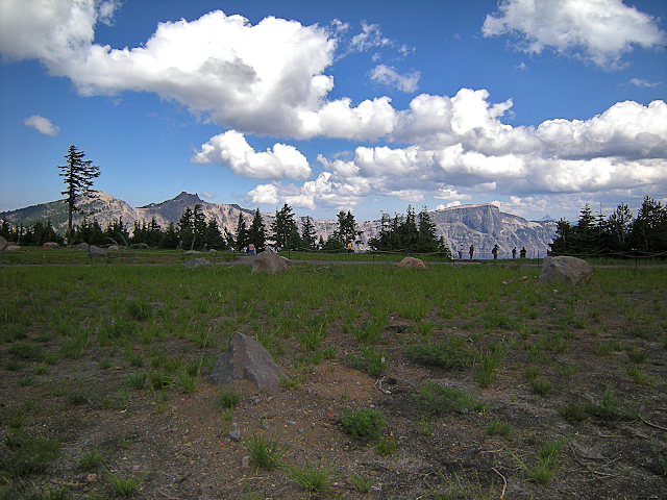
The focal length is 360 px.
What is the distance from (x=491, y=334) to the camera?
8008 millimetres

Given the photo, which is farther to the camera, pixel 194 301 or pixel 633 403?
pixel 194 301

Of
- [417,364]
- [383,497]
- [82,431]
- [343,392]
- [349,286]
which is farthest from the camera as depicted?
[349,286]

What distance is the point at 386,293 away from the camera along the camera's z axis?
12.8m

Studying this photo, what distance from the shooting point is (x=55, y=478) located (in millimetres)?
3117

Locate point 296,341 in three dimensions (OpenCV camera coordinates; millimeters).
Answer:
(-777, 1915, 7484)

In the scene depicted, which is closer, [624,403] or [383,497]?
[383,497]

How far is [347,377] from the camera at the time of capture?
557 centimetres

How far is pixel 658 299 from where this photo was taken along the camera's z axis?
1133cm

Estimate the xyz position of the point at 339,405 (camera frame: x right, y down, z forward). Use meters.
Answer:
(0.07, 2.01, 4.60)

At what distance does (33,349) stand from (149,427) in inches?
153

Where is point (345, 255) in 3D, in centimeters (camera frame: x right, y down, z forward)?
(124, 59, 3672)

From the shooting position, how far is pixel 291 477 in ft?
10.2

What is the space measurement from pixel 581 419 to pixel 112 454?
16.7 feet

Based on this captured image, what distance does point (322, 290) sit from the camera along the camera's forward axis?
525 inches

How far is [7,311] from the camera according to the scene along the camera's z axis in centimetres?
881

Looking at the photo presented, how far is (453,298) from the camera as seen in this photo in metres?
12.1

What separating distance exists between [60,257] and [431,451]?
1252 inches

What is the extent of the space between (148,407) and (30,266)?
22.9 m

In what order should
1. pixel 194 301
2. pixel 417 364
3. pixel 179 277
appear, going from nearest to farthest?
pixel 417 364 → pixel 194 301 → pixel 179 277

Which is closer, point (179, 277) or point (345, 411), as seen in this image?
point (345, 411)

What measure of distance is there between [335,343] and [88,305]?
7871 millimetres

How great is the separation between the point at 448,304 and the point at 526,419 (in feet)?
23.0
